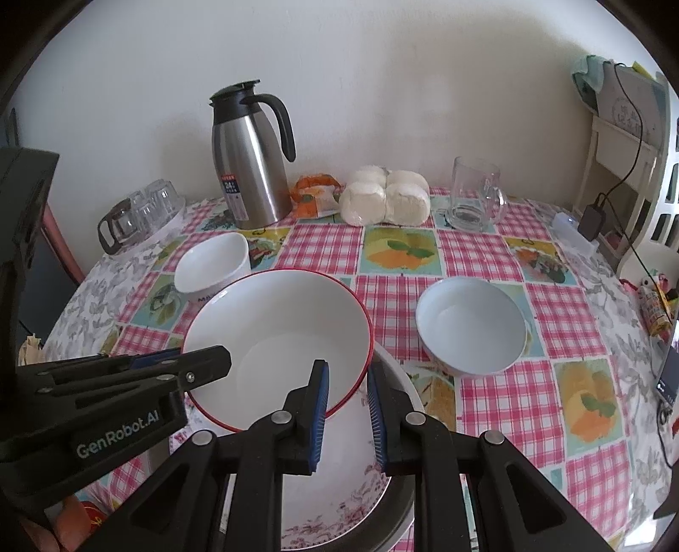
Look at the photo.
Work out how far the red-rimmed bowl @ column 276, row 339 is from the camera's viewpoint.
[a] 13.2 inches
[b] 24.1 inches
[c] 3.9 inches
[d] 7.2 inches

[d]

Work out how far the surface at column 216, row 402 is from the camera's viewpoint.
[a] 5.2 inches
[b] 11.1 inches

[a]

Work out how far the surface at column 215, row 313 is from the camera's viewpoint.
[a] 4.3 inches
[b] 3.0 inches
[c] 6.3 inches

[c]

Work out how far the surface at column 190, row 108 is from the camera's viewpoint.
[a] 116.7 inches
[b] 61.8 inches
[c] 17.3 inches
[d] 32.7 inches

[c]

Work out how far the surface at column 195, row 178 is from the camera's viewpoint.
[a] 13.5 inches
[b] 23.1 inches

[b]

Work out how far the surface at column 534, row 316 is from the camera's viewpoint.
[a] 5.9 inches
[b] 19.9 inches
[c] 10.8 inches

[c]

